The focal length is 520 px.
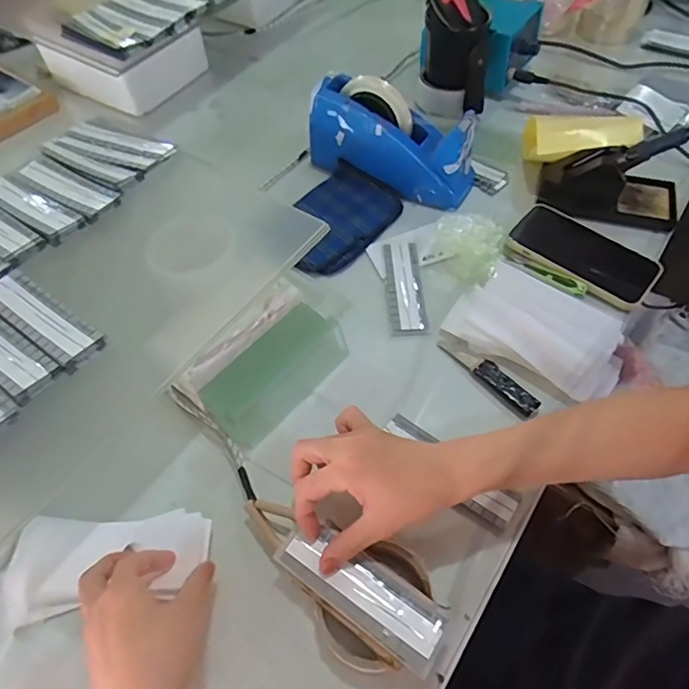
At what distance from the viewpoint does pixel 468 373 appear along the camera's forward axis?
526 mm

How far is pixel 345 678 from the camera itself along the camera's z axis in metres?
0.387

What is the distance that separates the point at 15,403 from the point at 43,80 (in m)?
0.706

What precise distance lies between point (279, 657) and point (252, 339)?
0.867 feet

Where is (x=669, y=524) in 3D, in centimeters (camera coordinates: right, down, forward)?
(53.1, 29.3, 85.1)

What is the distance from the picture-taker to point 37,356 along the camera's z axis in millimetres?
431

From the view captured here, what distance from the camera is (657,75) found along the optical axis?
2.696ft

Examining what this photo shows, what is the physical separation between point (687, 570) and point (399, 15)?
1033 mm

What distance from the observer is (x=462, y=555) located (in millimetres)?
431

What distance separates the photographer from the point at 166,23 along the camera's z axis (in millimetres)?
705

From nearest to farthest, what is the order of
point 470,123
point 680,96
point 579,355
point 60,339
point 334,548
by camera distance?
point 334,548
point 60,339
point 579,355
point 470,123
point 680,96

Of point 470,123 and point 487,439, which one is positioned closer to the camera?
point 487,439

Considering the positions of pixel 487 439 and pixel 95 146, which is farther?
pixel 95 146

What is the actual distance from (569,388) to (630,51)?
0.705m

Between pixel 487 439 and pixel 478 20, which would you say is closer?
pixel 487 439

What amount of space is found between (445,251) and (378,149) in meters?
0.158

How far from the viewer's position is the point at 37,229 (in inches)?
20.25

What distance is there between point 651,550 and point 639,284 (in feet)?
1.673

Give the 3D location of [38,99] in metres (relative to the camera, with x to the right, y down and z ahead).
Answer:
(-0.473, -0.378, 0.807)

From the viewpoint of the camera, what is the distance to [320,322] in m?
0.525

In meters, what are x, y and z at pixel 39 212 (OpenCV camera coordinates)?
(-0.311, -0.135, 0.530)

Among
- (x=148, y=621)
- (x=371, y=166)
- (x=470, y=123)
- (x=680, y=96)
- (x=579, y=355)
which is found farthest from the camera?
(x=680, y=96)

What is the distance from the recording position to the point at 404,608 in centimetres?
37.8
